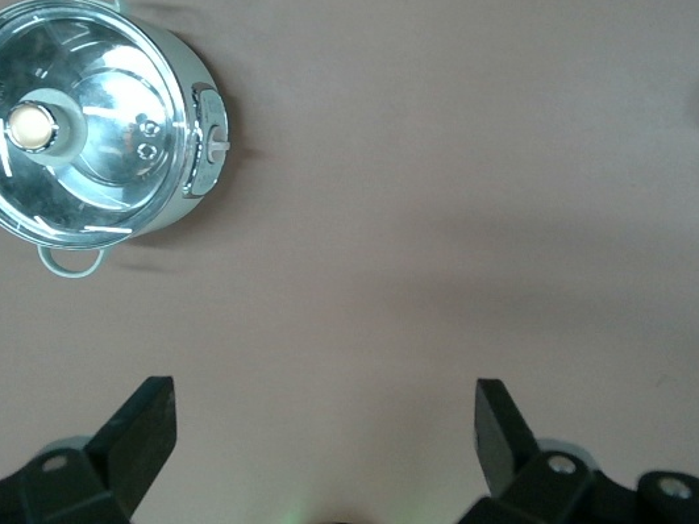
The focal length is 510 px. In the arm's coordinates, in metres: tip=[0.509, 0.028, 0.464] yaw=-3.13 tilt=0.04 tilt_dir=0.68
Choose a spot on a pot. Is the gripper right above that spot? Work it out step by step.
Pot: at (58, 116)
Spot straight below the gripper: (361, 220)
Offset right in the image ≈ -0.258 m
Offset up in the image ≈ 0.120 m
Image right, in the arm's axes = (cos(yaw), sin(yaw)) = (cos(-3.13), sin(-3.13)) = (-1.000, -0.012)
Image up, in the arm's axes = (-sin(yaw), cos(yaw)) = (0.012, -1.000)
Move = offset right × image right + offset up × image up = -0.258 × (-1.000, -0.012) + 0.120 × (0.012, -1.000) = (0.259, -0.117) m
Target = tip + move = (0.509, 0.028) + (0.259, -0.117) = (0.768, -0.089) m
Length of the move = √(0.259² + (-0.117)²) = 0.284 m
Lined up (within 0.02 m)? 0.284 ≥ 0.02, so no
